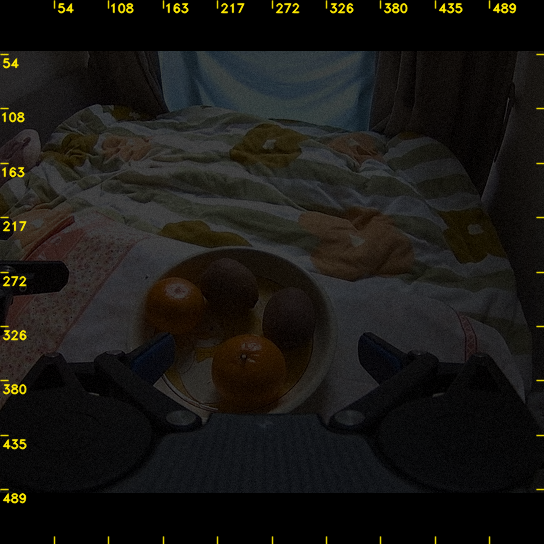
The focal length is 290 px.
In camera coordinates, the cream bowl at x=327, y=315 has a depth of 27 cm.
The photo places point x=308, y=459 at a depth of 5 cm.
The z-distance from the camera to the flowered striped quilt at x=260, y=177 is 82 cm.
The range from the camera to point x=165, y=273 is 30 cm.
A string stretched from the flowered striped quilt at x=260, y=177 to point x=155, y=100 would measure 102 cm.
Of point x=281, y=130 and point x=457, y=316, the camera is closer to point x=457, y=316.
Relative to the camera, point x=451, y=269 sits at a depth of 58 cm.
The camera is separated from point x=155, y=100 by 130 cm.
